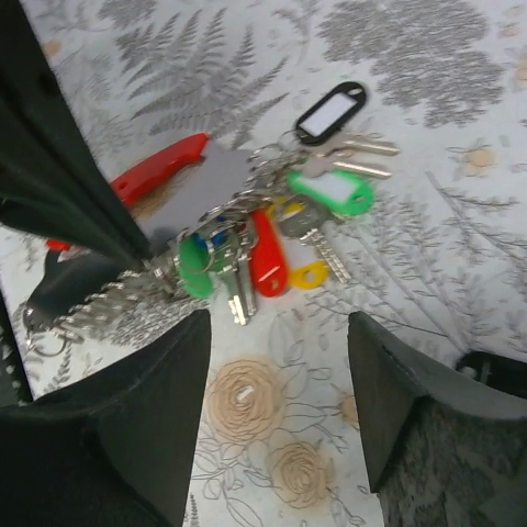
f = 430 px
[request] Check the distance from my fingertips to the red-tagged key at (268, 262).
[reply] 0.07 m.
